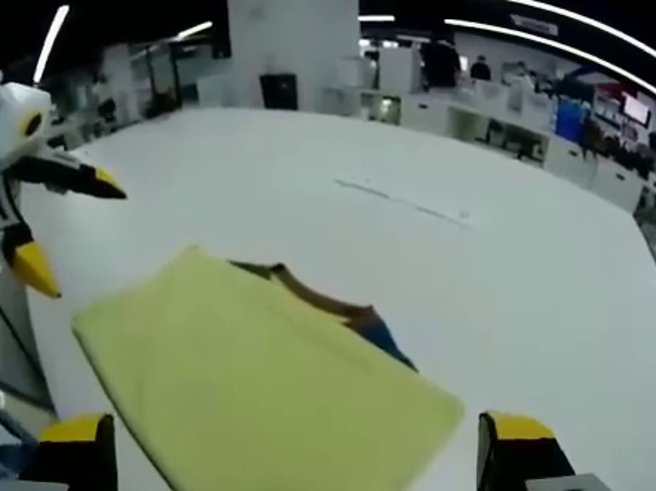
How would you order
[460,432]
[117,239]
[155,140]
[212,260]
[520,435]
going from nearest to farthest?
[520,435], [460,432], [212,260], [117,239], [155,140]

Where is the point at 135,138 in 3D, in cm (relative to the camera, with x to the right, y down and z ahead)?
(-86.7, -52.5, 120.4)

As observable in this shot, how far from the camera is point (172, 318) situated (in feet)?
0.95

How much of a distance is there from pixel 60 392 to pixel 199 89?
85.34 inches

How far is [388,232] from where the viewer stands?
1.458ft

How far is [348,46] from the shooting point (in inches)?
113.62

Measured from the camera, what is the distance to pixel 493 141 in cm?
387.6

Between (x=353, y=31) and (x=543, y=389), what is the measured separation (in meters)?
3.65

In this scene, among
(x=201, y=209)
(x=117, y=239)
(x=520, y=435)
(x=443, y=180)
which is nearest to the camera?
(x=520, y=435)

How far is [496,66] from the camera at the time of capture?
14.386ft

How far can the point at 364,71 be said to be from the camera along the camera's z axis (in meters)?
2.42

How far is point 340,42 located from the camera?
9.192ft

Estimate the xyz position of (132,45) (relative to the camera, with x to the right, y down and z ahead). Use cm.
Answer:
(-318.2, -362.5, 384.3)

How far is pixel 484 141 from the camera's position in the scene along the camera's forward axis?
3954mm

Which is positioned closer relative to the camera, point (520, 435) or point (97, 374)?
point (520, 435)

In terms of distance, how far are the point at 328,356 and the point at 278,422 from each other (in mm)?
75

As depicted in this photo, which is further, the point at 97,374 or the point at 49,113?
the point at 49,113

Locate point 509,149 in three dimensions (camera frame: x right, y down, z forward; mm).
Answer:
(2530, -1390, 3709)

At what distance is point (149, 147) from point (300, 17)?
2347 mm

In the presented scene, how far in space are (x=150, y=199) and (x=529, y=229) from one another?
0.72 metres

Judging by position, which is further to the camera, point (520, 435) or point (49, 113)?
point (49, 113)

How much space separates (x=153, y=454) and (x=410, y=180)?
0.62 m

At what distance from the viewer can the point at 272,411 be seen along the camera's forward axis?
8.31 inches
